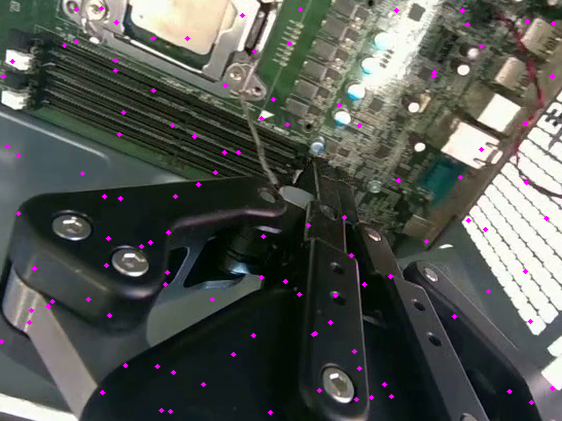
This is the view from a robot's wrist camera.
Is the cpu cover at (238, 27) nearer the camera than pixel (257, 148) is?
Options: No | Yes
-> Yes
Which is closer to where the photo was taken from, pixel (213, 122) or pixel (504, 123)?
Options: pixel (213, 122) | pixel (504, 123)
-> pixel (504, 123)
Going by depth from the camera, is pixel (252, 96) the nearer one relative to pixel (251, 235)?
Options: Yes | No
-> No
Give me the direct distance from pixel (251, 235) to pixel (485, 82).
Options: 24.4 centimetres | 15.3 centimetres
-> 15.3 centimetres
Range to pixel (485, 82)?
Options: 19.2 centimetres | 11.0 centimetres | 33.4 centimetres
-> 19.2 centimetres
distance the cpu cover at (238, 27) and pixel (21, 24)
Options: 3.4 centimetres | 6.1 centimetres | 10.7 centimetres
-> 10.7 centimetres
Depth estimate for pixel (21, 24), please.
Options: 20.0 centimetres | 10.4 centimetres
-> 20.0 centimetres
